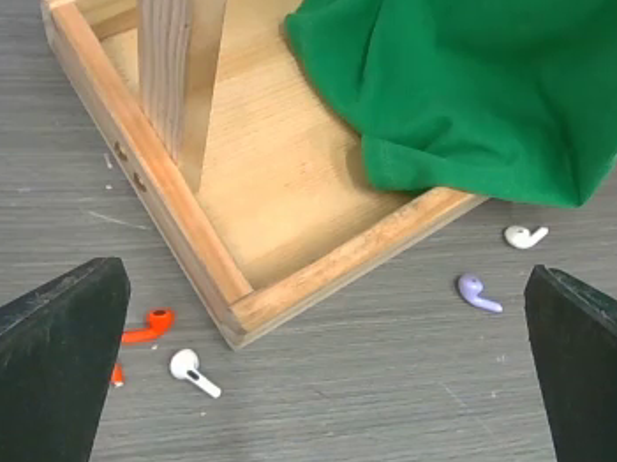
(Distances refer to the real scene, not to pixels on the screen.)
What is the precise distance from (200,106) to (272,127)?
0.13 metres

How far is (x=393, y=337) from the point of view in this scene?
0.42 meters

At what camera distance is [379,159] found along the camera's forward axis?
0.43 metres

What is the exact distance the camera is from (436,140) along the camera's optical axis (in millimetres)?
427

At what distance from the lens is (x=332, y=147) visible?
1.512ft

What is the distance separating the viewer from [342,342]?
41.5 cm

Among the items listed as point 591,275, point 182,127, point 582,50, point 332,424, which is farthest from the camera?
point 591,275

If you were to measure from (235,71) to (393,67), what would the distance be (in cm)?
10.8

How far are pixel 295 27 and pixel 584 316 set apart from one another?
1.270ft

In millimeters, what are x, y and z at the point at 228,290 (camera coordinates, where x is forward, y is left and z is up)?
(356, 41, -30)

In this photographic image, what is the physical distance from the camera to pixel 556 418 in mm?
130

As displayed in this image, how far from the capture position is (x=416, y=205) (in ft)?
1.30

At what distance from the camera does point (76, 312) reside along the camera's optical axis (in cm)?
12.3

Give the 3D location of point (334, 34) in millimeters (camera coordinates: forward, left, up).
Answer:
(470, -18, 136)

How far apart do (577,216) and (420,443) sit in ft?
0.66

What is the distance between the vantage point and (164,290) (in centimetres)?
40.4

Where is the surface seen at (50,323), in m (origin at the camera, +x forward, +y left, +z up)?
(0.112, 0.041, -0.015)

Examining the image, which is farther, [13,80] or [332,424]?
[13,80]

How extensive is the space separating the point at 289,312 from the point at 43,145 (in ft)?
0.60

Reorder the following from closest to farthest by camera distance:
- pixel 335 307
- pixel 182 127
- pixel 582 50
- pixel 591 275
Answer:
pixel 182 127 → pixel 582 50 → pixel 335 307 → pixel 591 275

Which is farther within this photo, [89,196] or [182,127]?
[89,196]

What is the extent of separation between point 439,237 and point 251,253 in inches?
4.99
